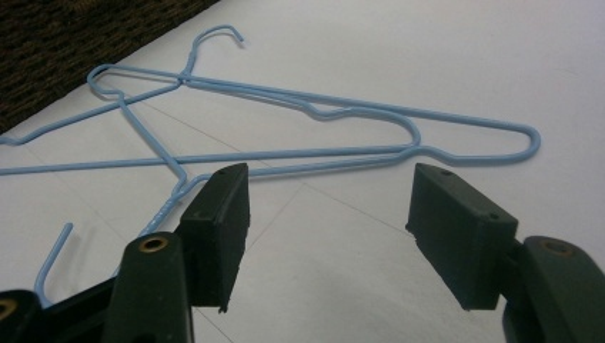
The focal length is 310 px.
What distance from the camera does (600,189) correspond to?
16.2 cm

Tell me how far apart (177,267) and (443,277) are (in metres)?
0.068

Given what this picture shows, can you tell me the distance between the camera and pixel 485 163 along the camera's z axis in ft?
0.603

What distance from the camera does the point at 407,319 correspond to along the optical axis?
0.138 m

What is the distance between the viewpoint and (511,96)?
0.216 m

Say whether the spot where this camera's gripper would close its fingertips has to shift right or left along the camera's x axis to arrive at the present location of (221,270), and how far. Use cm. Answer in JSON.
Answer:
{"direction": "left", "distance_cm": 2.7}

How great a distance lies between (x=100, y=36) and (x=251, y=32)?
157mm

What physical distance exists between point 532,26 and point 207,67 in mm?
297

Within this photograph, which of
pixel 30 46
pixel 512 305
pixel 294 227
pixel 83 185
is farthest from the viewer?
pixel 30 46

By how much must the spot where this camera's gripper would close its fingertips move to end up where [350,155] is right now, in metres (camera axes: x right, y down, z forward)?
(0.023, -0.017, 0.094)

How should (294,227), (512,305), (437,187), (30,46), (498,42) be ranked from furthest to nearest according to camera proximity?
(30,46)
(498,42)
(294,227)
(437,187)
(512,305)

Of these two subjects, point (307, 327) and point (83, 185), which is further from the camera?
point (83, 185)

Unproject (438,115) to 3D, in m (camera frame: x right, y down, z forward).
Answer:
(0.095, -0.039, 0.214)

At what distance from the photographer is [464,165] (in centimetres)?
18.6

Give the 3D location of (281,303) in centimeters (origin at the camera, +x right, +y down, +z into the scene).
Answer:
(-1.0, 6.5, 15.1)

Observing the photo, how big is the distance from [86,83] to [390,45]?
31.2cm

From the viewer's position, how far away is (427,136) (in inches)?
8.07

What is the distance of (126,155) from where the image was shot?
0.242 metres

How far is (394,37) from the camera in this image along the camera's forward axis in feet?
0.942

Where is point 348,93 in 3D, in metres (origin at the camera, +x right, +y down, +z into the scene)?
(0.037, -0.061, 0.247)

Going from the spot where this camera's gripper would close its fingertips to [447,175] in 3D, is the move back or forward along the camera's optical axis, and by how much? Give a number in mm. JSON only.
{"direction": "back", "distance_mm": 20}

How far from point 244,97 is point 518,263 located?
0.237 metres

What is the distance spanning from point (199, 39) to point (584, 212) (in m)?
0.357

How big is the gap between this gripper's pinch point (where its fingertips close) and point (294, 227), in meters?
0.071

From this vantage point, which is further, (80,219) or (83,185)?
(83,185)

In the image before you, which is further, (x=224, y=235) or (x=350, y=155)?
(x=350, y=155)

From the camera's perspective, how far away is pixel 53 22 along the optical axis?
0.288 meters
